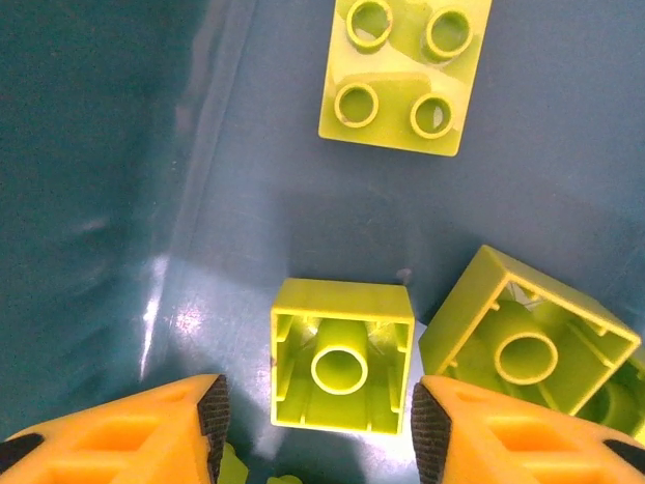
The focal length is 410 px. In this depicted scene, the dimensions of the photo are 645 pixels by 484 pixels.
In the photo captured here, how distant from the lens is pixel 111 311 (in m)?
0.11

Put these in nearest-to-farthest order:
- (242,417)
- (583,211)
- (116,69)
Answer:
(116,69) < (583,211) < (242,417)

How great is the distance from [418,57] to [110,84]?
64 mm

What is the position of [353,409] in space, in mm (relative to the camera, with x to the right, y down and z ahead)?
(8, 42, 101)

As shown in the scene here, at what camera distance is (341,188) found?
0.342ft

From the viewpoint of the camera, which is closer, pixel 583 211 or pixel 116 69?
pixel 116 69

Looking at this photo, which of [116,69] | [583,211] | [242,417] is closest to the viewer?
[116,69]

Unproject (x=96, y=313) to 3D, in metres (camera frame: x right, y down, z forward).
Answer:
(-0.060, 0.019, 0.106)

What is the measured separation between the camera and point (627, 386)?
95 mm

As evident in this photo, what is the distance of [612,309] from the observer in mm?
107

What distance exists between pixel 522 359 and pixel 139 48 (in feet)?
0.36

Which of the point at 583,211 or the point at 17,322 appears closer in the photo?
the point at 17,322

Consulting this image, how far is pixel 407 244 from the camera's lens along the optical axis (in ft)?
0.35

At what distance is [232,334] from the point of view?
0.388ft

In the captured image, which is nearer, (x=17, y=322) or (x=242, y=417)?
(x=17, y=322)

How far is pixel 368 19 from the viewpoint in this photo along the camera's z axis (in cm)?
8.6

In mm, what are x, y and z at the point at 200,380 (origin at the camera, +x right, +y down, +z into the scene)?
(-26, 29, 85)

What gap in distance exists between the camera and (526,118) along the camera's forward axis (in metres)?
0.10

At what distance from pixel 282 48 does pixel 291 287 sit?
0.06m

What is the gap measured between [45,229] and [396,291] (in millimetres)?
80

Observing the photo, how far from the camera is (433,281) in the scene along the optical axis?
0.358 feet

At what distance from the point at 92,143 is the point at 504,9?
9.3 centimetres

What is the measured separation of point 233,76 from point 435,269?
0.07 m
